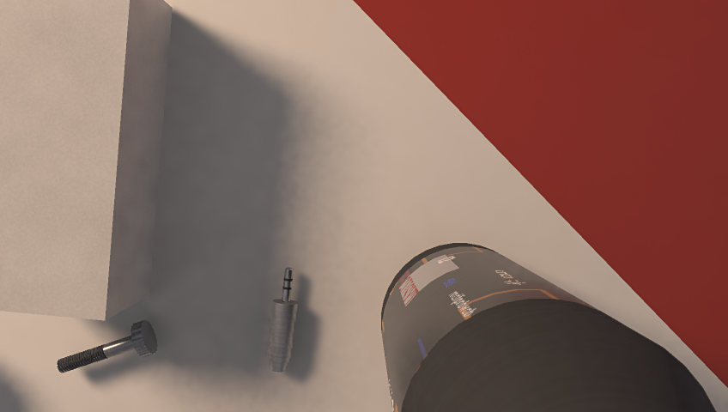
[INFO] camera-to-plug at pixel (x=282, y=326) distance: 25.7 cm.
[INFO] camera depth of the bottle at pixel (x=516, y=344): 12.4 cm.
[INFO] d(the bolt at pixel (x=137, y=341), pixel (x=358, y=253)): 9.4 cm.
